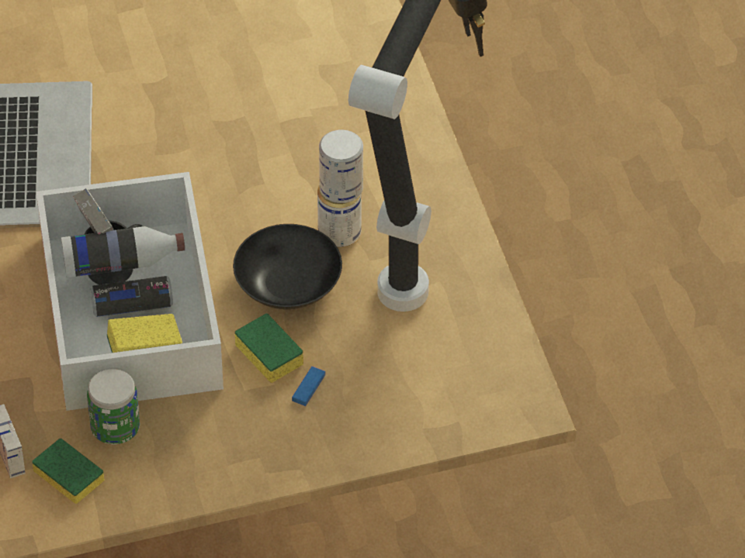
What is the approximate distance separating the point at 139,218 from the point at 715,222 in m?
1.493

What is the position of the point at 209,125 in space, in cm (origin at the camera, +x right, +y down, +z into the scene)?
(-28.9, -27.1, 554.0)

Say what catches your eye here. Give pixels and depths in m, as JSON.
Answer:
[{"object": "can", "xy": [341, 166], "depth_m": 5.199}]

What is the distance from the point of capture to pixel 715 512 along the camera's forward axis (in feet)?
19.364

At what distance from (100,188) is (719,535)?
1404 millimetres

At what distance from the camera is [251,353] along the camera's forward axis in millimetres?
5175

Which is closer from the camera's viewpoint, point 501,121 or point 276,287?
point 276,287

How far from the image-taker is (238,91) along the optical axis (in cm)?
559.5

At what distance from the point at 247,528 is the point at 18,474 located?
91.6 cm

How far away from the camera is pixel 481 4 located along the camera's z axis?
202.26 inches

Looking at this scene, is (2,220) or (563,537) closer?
(2,220)

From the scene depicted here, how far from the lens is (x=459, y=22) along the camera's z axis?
6738 millimetres

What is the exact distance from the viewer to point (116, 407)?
16.435 ft

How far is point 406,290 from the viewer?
5.247 metres

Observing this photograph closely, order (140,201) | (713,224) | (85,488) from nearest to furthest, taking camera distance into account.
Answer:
(85,488), (140,201), (713,224)

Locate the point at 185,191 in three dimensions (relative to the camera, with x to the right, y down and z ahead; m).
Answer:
(-0.318, -0.150, 5.316)

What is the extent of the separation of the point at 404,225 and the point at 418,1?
0.421m

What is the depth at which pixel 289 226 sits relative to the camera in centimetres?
532.7
